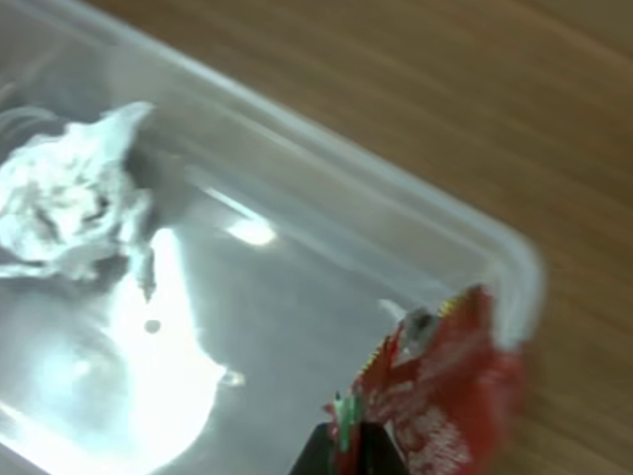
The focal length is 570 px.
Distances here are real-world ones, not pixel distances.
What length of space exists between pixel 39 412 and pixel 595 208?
0.321 meters

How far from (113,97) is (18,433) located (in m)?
0.177

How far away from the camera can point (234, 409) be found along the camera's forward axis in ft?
0.937

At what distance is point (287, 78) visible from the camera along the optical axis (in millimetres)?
361

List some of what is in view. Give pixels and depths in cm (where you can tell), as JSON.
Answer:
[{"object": "wrapper", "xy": [445, 407]}, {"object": "tub", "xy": [317, 171], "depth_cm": 24.5}, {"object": "tissue", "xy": [64, 199], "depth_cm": 30.9}]

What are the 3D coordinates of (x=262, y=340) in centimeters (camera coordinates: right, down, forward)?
(-2.7, 5.3, 29.8)

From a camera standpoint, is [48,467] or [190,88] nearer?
[190,88]

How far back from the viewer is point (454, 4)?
0.382 meters

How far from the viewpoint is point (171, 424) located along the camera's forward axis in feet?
0.930

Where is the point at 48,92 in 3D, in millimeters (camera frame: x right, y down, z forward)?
(-156, -85, 346)

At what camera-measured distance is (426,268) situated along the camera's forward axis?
27.7 centimetres

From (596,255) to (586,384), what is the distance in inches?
2.93

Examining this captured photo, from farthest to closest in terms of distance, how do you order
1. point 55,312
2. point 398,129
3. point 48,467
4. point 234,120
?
point 398,129
point 55,312
point 48,467
point 234,120

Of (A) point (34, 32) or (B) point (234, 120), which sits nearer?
(B) point (234, 120)

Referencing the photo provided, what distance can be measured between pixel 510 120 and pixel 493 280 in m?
0.167

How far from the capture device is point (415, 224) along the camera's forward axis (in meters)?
0.230

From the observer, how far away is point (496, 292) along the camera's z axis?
216 mm

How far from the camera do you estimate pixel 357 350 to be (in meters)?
0.295
